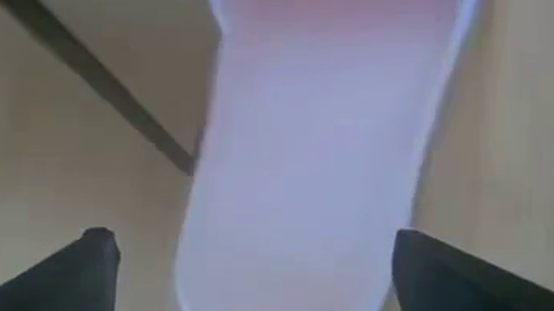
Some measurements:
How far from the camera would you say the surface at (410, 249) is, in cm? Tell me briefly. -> Depth: 10.1 cm.
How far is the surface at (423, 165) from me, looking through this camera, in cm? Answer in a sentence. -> The depth is 21.1 cm.
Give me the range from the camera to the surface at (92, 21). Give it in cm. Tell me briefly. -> Close to 29.1 cm.
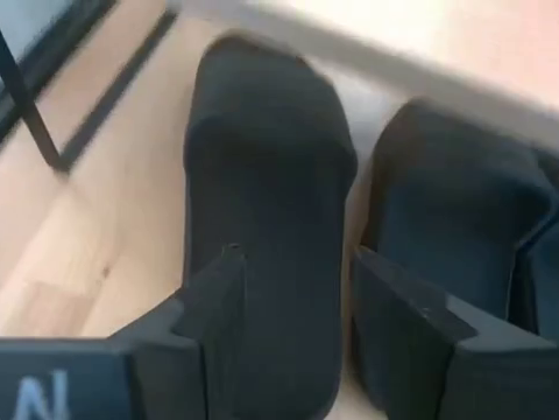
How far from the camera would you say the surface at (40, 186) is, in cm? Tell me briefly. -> Depth: 22.2 cm.
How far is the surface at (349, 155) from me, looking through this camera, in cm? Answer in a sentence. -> The depth is 23.4 cm.
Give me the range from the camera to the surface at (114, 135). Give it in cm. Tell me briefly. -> Close to 25.2 cm.
